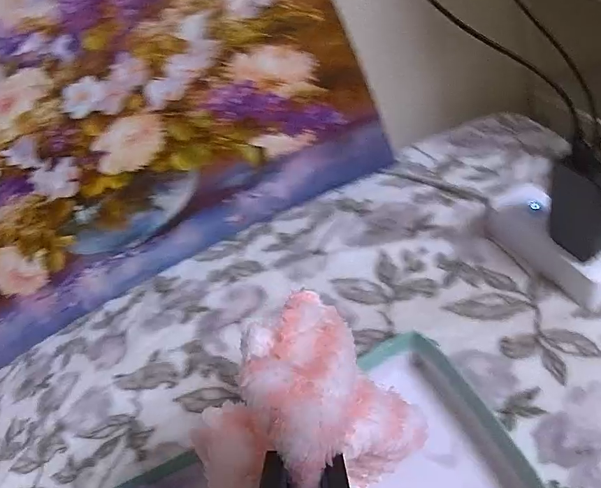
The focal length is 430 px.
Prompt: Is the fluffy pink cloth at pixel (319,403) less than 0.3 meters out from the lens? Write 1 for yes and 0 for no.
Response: 1

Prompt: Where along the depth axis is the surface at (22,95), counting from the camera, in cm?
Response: Around 36.2 centimeters

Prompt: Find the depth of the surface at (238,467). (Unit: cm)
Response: Around 11.3 centimeters

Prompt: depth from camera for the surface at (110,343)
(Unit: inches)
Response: Around 16.1 inches

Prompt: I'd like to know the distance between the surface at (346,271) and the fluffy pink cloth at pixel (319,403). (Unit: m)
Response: Around 0.249 meters

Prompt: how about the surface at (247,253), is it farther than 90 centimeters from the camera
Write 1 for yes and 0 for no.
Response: 0

